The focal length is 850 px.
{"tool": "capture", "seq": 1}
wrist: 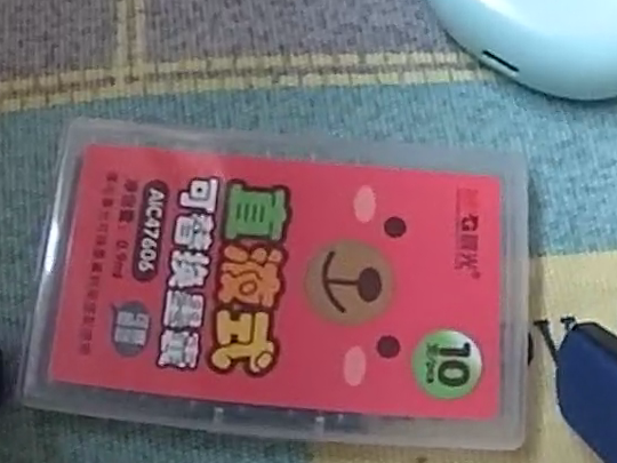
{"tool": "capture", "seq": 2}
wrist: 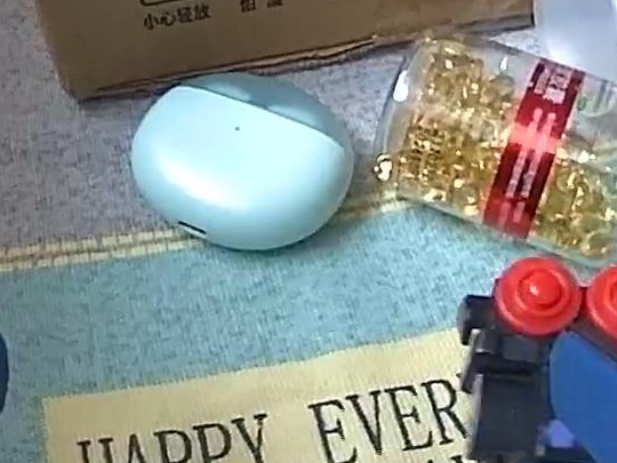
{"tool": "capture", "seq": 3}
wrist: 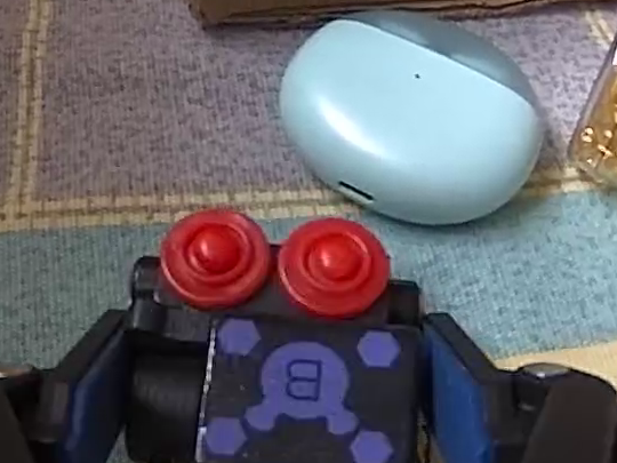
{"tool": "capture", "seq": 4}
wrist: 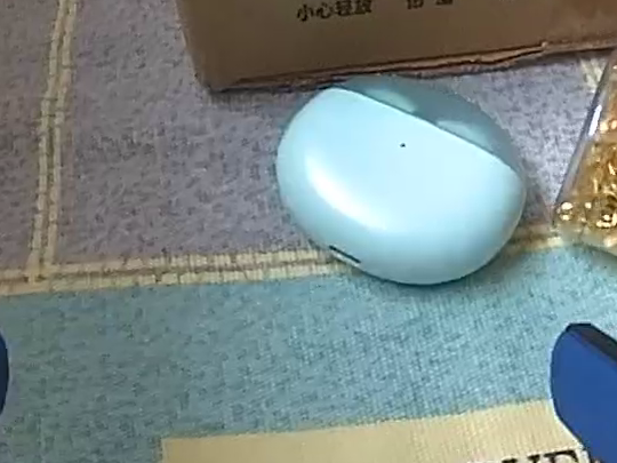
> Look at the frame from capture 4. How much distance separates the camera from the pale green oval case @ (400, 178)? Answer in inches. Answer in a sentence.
The distance from the camera to the pale green oval case @ (400, 178) is 7.4 inches.
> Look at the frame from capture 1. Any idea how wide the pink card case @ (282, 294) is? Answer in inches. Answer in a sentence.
From the image, the width of the pink card case @ (282, 294) is estimated at 2.1 inches.
